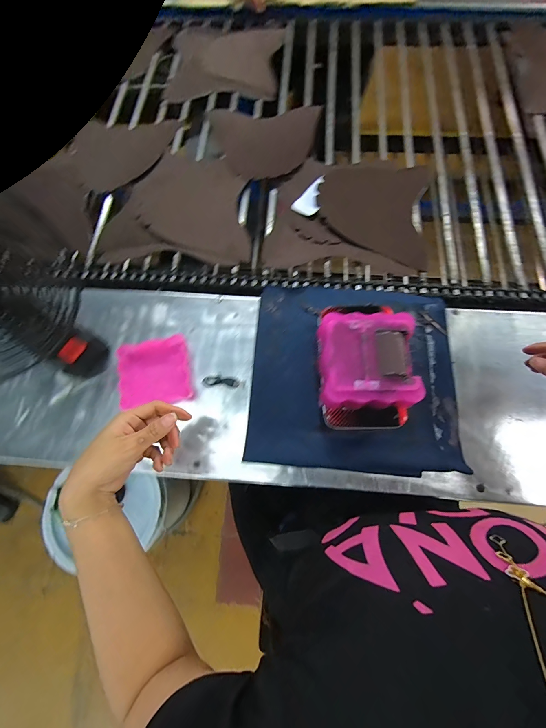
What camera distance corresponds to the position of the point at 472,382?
461mm

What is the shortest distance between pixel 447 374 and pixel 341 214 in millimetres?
341

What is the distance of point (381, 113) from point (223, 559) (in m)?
1.357

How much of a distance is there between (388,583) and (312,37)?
112.6 cm

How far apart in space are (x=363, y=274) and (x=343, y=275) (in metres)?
0.036

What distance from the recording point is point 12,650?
1.119 metres

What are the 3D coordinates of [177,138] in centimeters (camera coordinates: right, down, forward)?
(-22.1, -52.3, 68.2)

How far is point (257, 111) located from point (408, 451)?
786mm

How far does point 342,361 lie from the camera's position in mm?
328

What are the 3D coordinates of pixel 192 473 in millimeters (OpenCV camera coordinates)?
(-115, 158, 422)

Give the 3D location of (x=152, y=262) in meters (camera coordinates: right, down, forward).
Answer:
(-0.230, -0.194, 0.562)

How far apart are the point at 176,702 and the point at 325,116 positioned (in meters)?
0.924

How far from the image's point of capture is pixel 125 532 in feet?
1.029

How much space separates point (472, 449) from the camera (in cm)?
42.6

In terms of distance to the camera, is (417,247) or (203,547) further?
(203,547)

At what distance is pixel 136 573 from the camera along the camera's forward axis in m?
0.303

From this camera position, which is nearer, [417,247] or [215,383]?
[215,383]

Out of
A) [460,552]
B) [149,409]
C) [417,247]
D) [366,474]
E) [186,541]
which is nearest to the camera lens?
[460,552]

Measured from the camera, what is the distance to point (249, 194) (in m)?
0.585

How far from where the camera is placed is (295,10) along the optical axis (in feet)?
2.526

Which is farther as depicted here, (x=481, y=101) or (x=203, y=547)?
(x=203, y=547)

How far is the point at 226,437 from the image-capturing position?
445 mm

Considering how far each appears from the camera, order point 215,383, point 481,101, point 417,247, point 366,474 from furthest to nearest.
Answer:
point 481,101, point 417,247, point 215,383, point 366,474
